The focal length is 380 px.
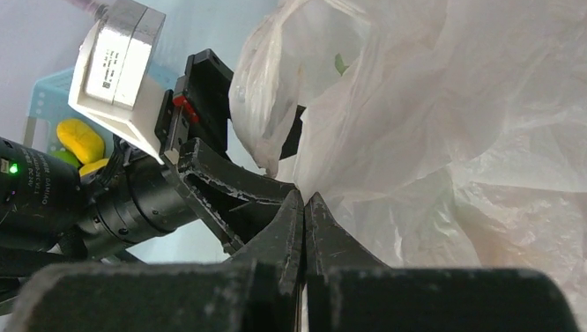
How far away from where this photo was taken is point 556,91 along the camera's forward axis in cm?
23.4

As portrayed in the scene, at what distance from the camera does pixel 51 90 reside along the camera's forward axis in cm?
66.0

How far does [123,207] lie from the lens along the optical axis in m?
0.231

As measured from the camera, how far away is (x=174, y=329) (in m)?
0.032

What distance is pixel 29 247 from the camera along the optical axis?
21.7cm

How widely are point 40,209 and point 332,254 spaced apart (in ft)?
0.598

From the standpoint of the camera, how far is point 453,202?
0.889 ft

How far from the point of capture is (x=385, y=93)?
0.605 feet

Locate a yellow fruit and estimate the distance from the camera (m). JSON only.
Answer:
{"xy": [81, 137], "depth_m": 0.613}

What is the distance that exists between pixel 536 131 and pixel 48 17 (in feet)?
2.526

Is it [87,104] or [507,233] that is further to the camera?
[507,233]

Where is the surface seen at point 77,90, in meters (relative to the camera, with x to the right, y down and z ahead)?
(-0.097, -0.034, 0.171)

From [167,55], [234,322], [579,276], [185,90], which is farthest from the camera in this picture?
[167,55]

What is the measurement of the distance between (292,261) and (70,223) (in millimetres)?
194

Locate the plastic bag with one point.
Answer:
(494, 120)

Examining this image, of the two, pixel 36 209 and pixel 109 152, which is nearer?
pixel 36 209

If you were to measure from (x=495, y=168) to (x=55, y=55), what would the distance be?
0.752 meters

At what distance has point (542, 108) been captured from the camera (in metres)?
0.235

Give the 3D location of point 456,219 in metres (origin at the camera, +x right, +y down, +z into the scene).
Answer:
(0.119, 0.039, 0.272)
